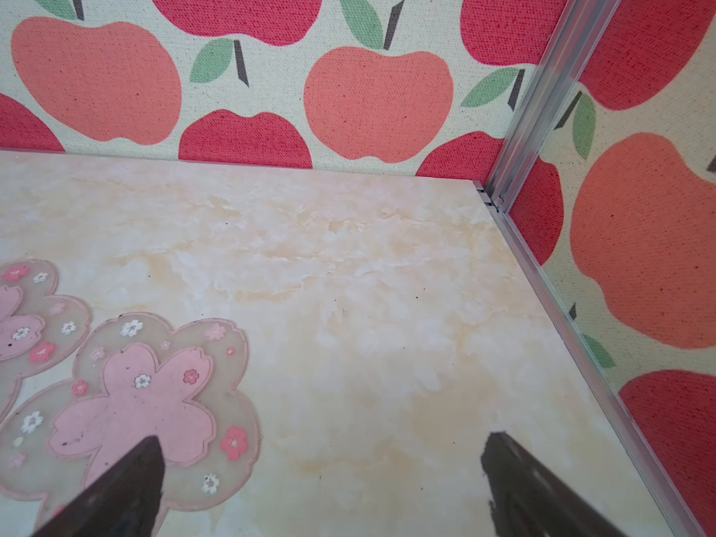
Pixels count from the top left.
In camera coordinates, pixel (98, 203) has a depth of 12.7 in.
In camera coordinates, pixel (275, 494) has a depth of 7.4 in.
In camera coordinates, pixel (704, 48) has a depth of 10.9 in.
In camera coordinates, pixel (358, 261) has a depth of 12.9 in.
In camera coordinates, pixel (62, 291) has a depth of 9.8 in.
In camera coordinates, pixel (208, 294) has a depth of 10.7 in.
